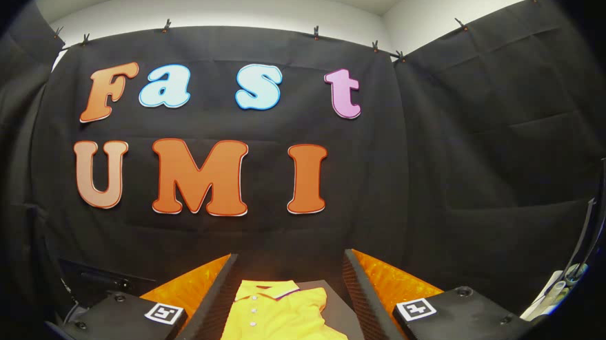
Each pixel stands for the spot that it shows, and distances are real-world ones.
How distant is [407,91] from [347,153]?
0.575 metres

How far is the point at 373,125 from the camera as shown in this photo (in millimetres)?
1018

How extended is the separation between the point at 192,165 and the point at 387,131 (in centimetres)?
89.1

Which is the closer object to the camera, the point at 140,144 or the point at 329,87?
the point at 140,144

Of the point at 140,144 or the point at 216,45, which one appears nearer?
the point at 140,144

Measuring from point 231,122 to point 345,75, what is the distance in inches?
24.01

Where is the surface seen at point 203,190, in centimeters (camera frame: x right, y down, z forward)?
(-36.3, 8.8, 77.2)

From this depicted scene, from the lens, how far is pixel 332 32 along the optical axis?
4.523 ft

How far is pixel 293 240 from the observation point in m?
0.861

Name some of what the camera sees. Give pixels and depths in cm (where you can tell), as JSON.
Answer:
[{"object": "raised washing machine lid", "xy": [593, 225]}, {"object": "yellow polo shirt", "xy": [279, 328], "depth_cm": 28.2}]

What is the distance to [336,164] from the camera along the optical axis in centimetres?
93.5

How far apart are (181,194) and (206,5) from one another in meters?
1.471

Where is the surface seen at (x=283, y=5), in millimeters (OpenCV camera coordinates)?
(-130, -1414, 1257)

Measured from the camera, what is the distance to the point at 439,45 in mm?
868

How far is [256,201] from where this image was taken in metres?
0.828

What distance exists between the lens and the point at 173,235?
73.1 centimetres

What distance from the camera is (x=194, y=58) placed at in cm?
81.1
